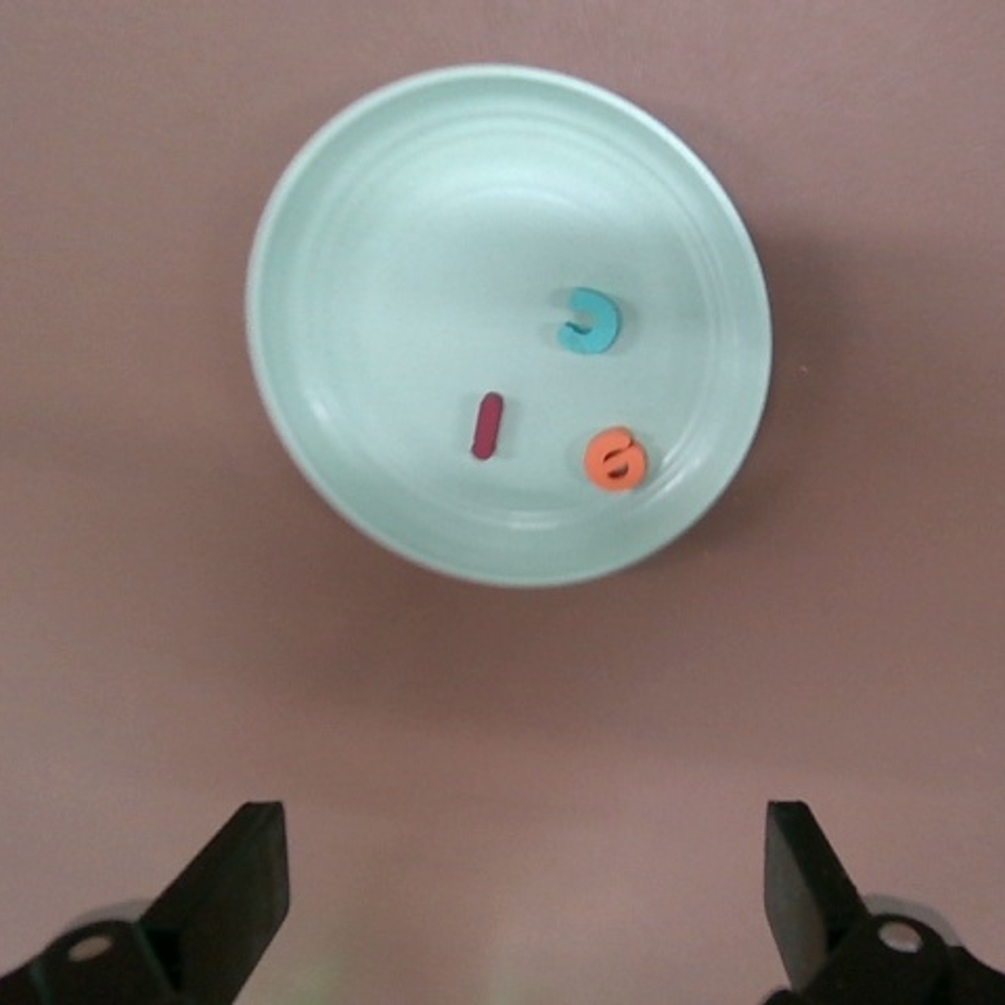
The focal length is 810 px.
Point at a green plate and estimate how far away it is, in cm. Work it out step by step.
Pixel: (325, 210)
Opposite edges: (269, 205), (750, 446)
Size in the image = √((750 - 269)² + (446 - 205)²) = 538 px
Actual size ≈ 19.8 cm
Depth = focal length × actual size / size in the image = 810 × 19.8 / 538 = 29.8 cm
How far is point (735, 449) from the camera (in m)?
0.316
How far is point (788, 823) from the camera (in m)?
0.138
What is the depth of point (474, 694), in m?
0.411
